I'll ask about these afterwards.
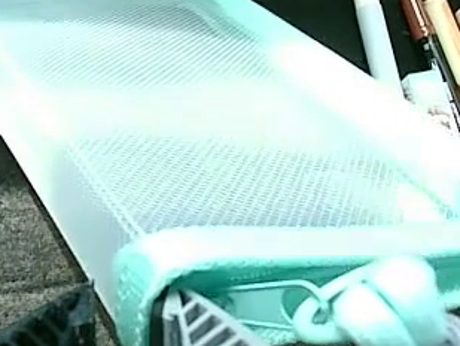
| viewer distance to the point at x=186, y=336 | 12.0 centimeters |
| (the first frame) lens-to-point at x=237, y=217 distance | 20.0 centimeters |
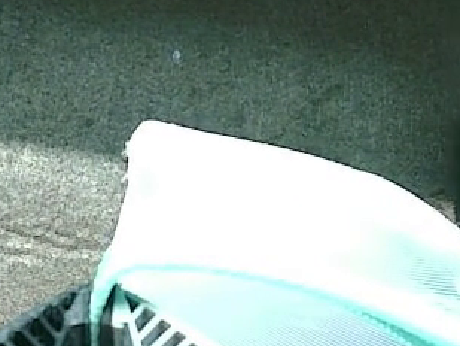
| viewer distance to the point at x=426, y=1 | 34.4 centimeters |
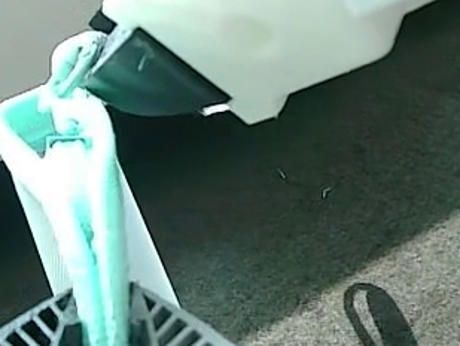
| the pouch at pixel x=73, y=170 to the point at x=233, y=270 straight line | 25.9 centimeters |
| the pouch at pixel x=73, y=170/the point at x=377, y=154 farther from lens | the point at x=377, y=154 |
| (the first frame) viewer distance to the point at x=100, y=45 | 26.4 centimeters |
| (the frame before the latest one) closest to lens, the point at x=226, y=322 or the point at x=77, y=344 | the point at x=77, y=344 |
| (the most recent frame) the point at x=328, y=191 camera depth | 41.9 centimeters |
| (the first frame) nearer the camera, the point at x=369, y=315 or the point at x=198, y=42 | the point at x=369, y=315 |
